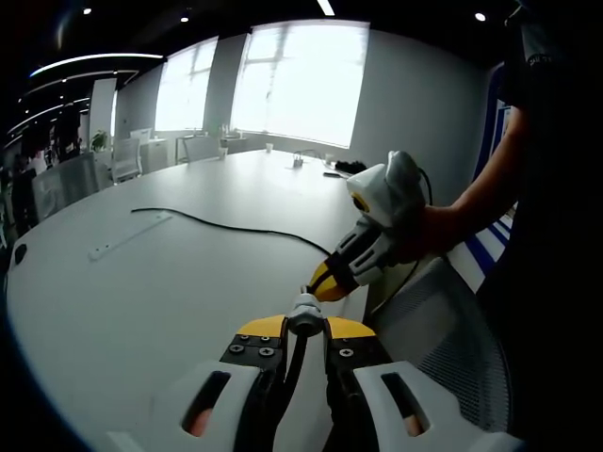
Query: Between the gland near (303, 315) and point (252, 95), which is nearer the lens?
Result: the gland near (303, 315)
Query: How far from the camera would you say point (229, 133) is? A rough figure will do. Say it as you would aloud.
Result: two hundred sixty-six centimetres
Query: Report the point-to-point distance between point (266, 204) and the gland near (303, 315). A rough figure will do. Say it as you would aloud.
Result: sixty-two centimetres
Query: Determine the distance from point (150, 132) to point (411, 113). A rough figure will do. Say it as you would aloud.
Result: three hundred ninety-five centimetres
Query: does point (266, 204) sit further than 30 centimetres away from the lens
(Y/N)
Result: Y
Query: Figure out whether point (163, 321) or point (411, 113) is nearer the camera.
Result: point (163, 321)
